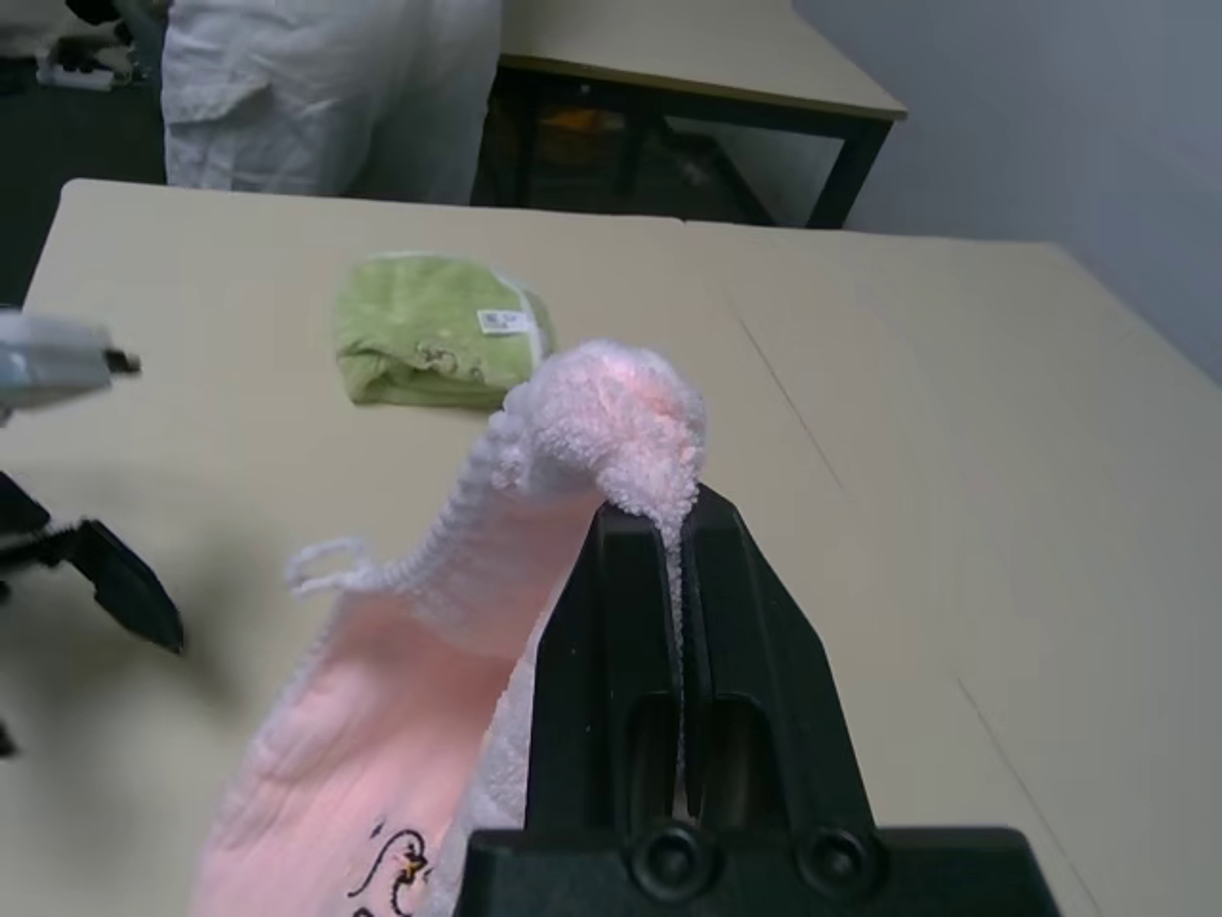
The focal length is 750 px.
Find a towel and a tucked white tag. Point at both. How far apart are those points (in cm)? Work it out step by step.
Towel: pixel (434, 329), depth ~ 51.0 cm
Tucked white tag: pixel (493, 323), depth ~ 53.2 cm
Gap across the image ~ 3.8 cm
Depth gap = 53.2 - 51.0 = 2.2 cm
Total distance = sqrt(gap across the image**2 + depth gap**2) = sqrt(3.8**2 + 2.2**2) = 4.4 cm
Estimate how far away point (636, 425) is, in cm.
12.2
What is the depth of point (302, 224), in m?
0.62
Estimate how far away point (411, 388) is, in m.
0.51
